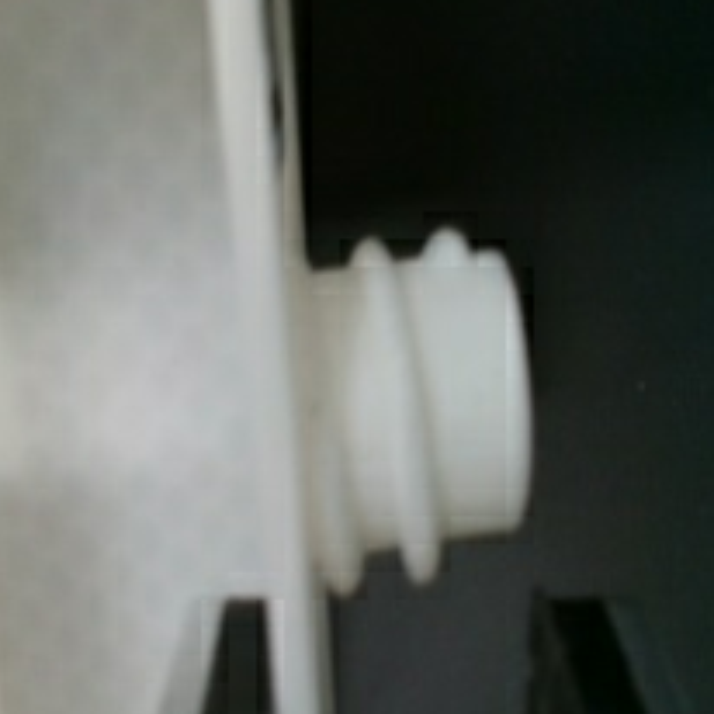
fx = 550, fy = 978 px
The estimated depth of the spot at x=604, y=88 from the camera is 9.4cm.
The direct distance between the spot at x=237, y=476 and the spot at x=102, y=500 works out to 2.4cm.
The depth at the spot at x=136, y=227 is 9.3cm.
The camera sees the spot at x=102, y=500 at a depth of 10.2cm.
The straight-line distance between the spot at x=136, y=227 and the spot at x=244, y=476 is 3.1cm.
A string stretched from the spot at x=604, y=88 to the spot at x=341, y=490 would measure 6.0cm.
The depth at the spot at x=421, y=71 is 9.3cm.
